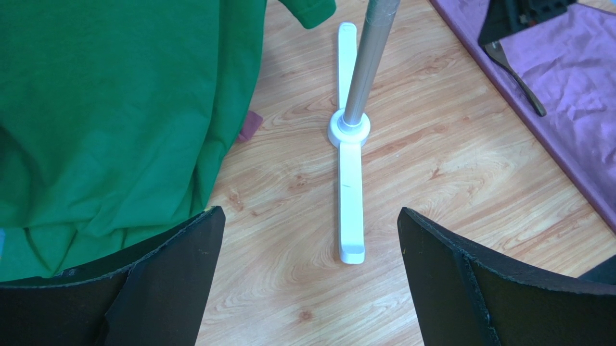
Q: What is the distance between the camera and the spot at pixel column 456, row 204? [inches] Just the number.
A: 17.1
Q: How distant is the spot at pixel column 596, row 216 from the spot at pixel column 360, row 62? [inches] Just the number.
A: 16.4
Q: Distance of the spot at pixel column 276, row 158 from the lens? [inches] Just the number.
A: 17.4
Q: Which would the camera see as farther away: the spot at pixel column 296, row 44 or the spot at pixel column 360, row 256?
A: spot at pixel column 296, row 44
